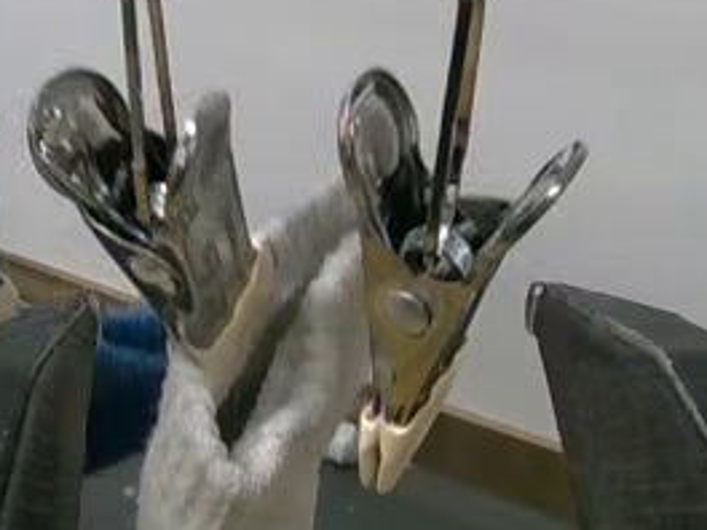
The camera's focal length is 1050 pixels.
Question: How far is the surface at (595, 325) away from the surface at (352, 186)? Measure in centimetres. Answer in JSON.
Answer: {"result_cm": 4.9}

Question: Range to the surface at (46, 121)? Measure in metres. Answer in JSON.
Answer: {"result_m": 0.133}

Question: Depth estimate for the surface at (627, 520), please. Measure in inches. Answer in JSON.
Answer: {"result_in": 3.4}

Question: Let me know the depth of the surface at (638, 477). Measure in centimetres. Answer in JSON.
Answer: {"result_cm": 8.5}

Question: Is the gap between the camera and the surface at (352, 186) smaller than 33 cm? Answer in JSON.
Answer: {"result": true}

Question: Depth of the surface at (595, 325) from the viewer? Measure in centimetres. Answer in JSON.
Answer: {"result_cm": 9.5}

